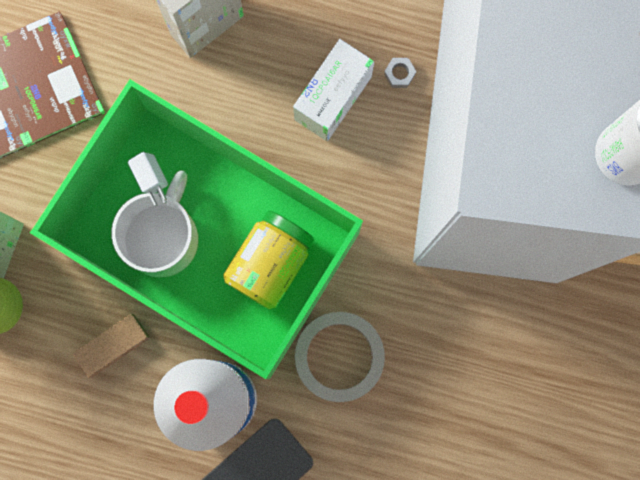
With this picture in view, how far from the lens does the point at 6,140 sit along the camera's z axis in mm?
1383

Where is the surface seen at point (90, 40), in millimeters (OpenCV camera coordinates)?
(-277, -241, 1412)

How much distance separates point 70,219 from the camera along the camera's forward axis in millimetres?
1362

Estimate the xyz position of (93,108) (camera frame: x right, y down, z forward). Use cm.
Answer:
(-26.9, -15.6, 138.8)

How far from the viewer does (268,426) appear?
1.352m

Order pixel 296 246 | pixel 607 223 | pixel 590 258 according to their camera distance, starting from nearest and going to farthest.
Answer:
pixel 607 223
pixel 590 258
pixel 296 246

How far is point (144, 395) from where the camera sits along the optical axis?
136.4cm

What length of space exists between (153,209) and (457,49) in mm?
434

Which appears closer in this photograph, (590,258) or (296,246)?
(590,258)

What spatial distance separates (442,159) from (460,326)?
287 millimetres

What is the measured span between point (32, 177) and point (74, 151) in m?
0.058

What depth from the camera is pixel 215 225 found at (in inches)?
54.49

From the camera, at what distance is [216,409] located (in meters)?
1.089

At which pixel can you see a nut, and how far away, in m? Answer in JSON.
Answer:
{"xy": [400, 63], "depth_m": 1.396}

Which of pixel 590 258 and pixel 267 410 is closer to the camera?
pixel 590 258

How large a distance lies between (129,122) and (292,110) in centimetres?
19.4

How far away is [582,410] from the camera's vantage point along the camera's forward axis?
1.364 meters

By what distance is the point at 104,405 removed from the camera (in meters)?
1.362
